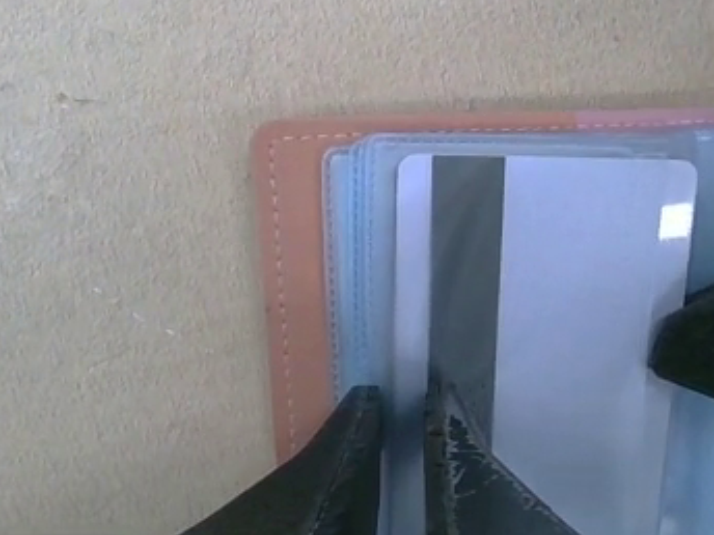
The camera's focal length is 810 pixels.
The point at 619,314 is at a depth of 6 in.
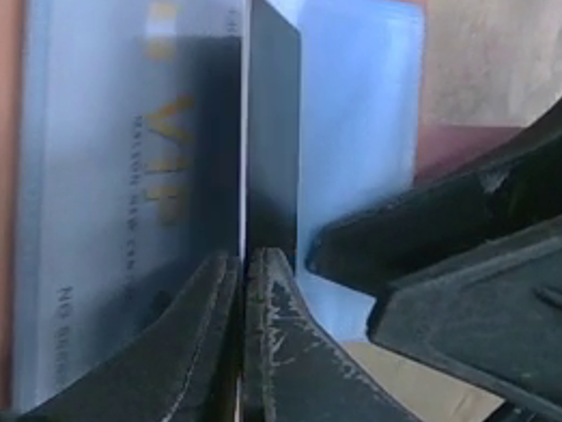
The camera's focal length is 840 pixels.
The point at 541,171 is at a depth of 9 in.
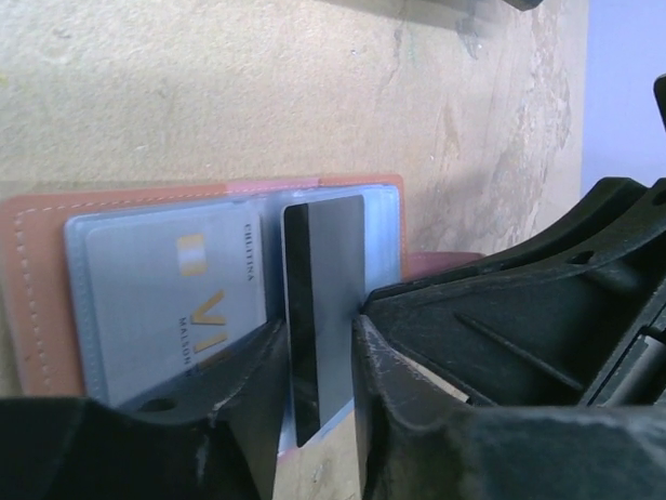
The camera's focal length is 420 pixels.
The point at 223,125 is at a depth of 5 in.
